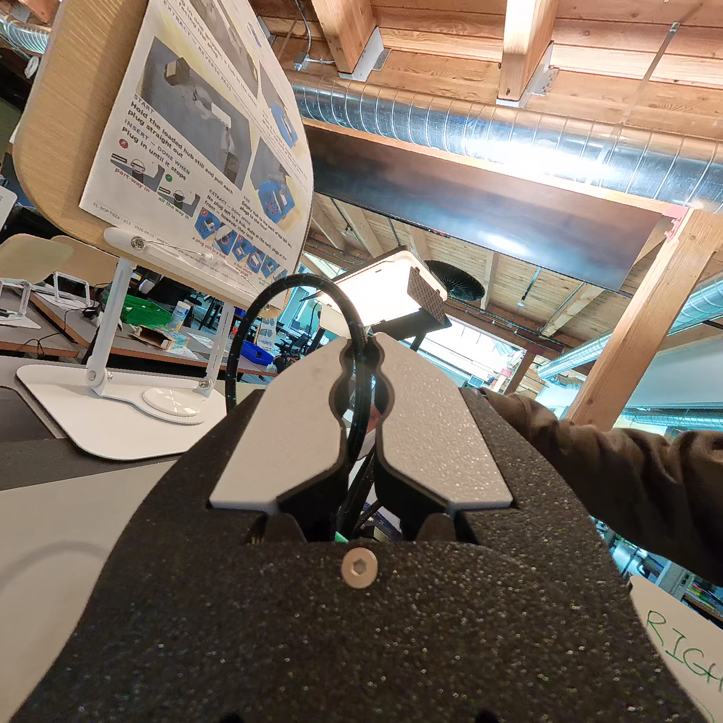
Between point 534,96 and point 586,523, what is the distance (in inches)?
110.09

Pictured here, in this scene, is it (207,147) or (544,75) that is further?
(544,75)

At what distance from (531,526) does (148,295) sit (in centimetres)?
443.5

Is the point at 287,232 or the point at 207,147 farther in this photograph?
the point at 287,232

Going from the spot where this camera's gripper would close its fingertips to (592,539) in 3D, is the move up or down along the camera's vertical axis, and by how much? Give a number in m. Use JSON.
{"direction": "down", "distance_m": 0.043}

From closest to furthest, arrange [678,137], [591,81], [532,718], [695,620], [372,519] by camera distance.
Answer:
[532,718]
[372,519]
[695,620]
[678,137]
[591,81]

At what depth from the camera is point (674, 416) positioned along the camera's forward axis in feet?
12.01

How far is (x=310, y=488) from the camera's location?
67 millimetres

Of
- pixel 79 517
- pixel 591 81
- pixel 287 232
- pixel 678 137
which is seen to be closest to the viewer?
pixel 79 517

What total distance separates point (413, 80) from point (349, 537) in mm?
3038

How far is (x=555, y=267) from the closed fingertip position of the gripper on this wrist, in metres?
2.33

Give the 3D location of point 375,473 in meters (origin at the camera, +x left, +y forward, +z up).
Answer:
(-0.004, 0.080, -0.029)

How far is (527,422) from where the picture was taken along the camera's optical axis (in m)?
0.37

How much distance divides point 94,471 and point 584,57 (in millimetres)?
2877

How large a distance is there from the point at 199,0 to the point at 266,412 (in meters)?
0.45

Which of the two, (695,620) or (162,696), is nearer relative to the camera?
(162,696)

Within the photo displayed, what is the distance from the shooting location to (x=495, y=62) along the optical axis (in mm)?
2055

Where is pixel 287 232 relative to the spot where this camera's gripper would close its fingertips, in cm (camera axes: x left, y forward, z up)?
(11.4, 32.4, 19.0)

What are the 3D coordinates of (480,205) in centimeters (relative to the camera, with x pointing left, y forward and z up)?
(-86.4, 219.8, 113.4)

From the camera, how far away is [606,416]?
161.3 cm

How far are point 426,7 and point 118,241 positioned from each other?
2.84 metres

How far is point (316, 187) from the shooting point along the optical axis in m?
2.78

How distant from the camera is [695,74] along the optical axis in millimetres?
1622

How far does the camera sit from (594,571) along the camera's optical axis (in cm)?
5.3

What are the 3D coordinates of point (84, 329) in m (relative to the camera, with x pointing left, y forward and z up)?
(1.302, 1.424, 0.151)

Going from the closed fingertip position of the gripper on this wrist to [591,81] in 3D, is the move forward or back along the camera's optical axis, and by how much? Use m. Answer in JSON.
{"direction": "forward", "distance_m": 1.698}

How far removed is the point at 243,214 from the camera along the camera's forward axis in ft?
1.27
